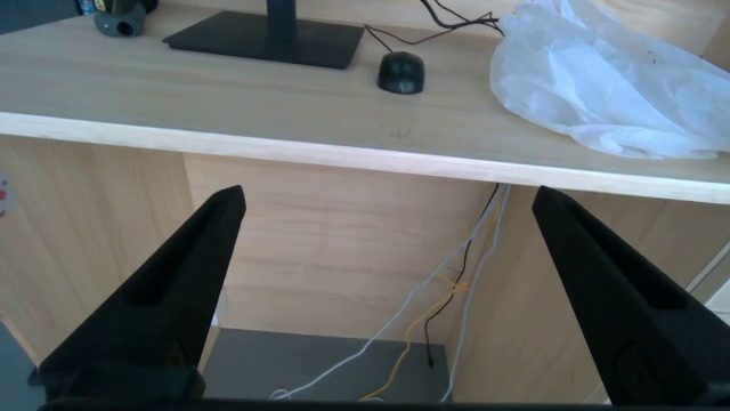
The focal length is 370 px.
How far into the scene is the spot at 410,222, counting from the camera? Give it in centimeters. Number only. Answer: 92.7
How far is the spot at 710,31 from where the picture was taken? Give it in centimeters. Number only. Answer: 69.7
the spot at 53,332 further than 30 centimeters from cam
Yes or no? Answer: Yes.
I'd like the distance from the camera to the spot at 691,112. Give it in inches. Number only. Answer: 11.5
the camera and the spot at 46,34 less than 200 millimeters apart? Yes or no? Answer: No.
